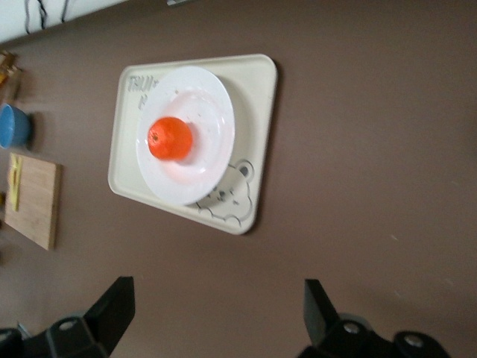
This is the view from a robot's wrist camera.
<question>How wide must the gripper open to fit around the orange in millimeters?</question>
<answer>Roughly 70mm.</answer>
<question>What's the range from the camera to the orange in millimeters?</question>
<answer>Roughly 454mm.</answer>
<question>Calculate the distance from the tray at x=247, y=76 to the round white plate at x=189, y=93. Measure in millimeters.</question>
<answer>Roughly 115mm.</answer>
